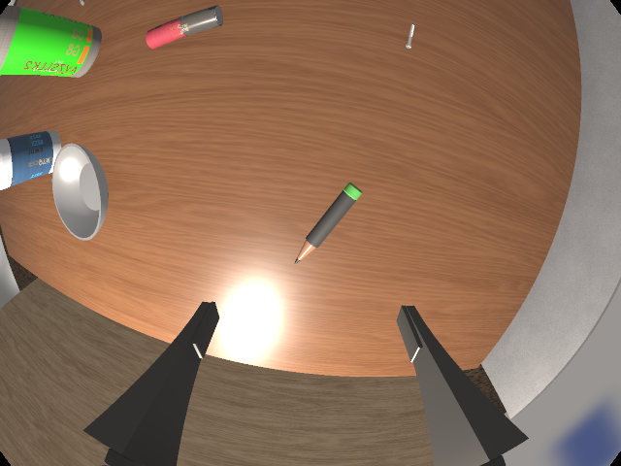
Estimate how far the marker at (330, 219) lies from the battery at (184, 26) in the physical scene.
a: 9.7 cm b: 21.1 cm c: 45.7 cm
b
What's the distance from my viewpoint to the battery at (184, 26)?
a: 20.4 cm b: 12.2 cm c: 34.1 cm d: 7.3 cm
b
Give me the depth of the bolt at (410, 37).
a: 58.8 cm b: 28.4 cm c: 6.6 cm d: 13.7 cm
d
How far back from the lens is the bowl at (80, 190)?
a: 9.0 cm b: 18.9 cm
b
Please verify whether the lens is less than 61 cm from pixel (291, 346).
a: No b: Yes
b
